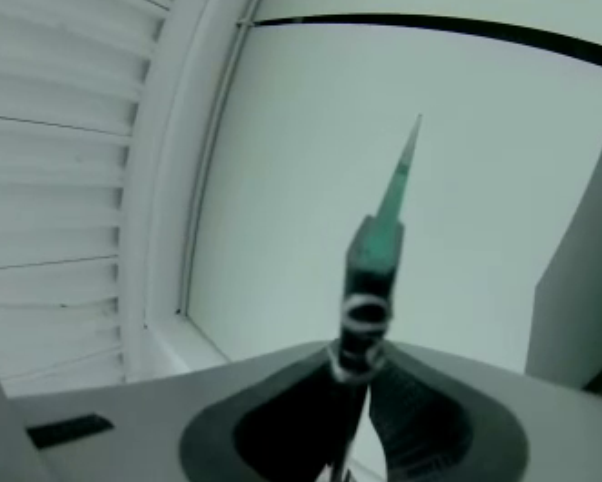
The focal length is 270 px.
Point 282,193 appears at a camera distance of 115.9 cm.
In the real scene, point 439,17 and point 315,259 are separated by 99.7 cm, point to point.
The distance from point 282,193 to point 493,328 is 92.9 cm.
In camera coordinates, point 315,259 has a depth of 108.2 cm.
Depth-wise, point 131,135 exceeds point 439,17 by 78.7 cm.
Of the two, point 317,195 and point 493,328, the farther is point 317,195.
Point 502,108 lies at roughly 59.8 cm from the camera.
